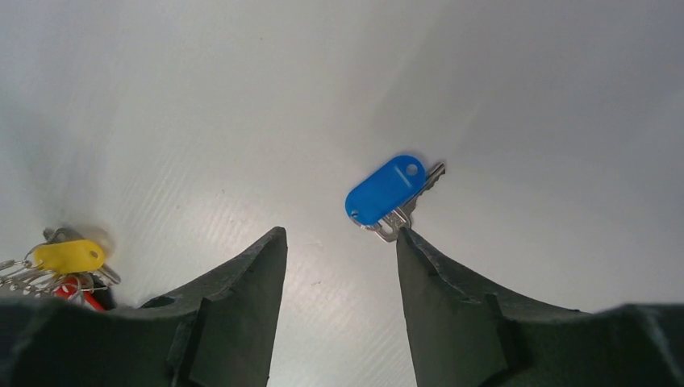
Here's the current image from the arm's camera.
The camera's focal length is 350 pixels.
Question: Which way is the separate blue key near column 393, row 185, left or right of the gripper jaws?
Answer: Right.

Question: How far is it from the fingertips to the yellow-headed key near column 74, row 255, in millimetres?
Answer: 190mm.

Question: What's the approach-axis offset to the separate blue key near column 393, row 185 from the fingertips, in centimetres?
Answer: 4.0cm.

